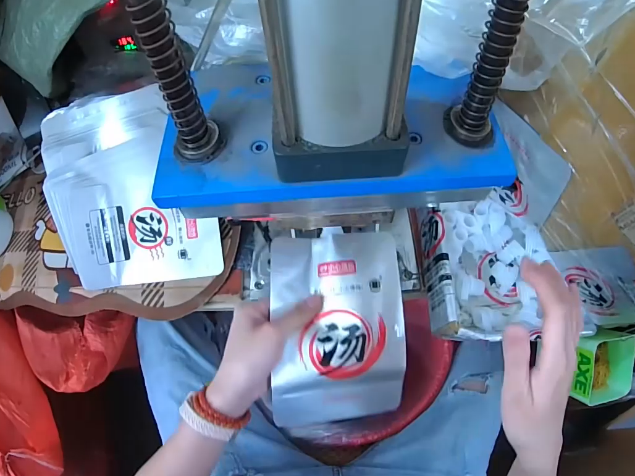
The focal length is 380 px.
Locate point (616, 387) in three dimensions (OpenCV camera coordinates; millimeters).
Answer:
(409, 214, 368)

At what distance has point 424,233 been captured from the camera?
42.4 cm

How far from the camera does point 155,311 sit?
0.425 m

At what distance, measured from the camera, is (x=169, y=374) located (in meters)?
0.480

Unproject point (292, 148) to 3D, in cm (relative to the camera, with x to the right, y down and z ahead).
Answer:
(-1.3, -4.7, 19.5)

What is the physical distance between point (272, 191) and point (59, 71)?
53.9 centimetres

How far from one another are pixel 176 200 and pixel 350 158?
4.19 inches

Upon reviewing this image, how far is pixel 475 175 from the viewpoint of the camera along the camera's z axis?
219 mm

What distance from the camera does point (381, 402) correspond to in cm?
35.7

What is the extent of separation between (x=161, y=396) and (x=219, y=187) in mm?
394

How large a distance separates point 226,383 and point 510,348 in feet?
0.742

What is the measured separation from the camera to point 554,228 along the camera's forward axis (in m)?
0.325

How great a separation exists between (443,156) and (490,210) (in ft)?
0.738

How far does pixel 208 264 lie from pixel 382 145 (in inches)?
11.87

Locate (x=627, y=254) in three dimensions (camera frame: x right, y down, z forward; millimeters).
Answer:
(274, 21, 251)

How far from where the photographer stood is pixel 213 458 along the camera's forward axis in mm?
309

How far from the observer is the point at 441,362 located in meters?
0.562

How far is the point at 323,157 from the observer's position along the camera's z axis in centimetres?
19.9
